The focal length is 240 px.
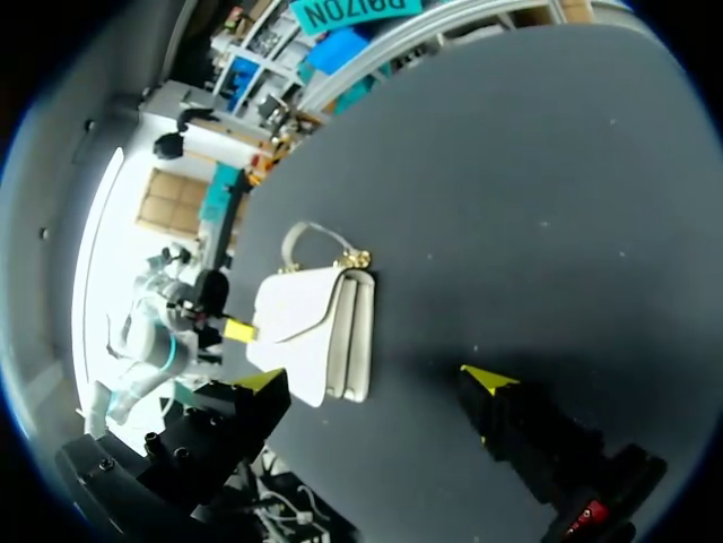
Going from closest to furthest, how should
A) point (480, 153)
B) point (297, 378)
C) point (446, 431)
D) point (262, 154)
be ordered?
point (446, 431) → point (480, 153) → point (297, 378) → point (262, 154)

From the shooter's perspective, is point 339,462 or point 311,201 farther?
point 311,201

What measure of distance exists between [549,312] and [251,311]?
0.548m

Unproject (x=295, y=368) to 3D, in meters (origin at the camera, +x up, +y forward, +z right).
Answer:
(-0.088, 0.224, -0.079)

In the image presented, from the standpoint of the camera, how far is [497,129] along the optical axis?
0.173 m

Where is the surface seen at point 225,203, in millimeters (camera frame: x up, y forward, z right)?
(484, 1227, -919)

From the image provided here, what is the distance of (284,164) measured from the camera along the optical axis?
566 mm

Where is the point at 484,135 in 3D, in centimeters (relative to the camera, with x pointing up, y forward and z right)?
(14.1, 18.3, 10.7)

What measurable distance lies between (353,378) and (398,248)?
0.134m

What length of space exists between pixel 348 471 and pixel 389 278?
23.0 cm

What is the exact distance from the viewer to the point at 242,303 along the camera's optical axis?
1.860ft

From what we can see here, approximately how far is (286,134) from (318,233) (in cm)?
195.7

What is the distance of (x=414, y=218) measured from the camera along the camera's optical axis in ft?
0.743

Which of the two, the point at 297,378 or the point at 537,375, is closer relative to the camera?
the point at 537,375

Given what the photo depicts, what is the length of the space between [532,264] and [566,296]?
0.035 meters

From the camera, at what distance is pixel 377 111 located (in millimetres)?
314

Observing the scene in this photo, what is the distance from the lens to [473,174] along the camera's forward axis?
18.7cm

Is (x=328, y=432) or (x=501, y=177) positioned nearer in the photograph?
(x=501, y=177)

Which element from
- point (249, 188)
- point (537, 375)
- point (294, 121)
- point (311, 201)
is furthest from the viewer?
point (294, 121)

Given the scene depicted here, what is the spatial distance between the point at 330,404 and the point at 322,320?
12.3 centimetres

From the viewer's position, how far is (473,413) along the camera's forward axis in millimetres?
90

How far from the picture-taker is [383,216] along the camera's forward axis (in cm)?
25.6

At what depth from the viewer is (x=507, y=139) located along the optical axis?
0.542 ft
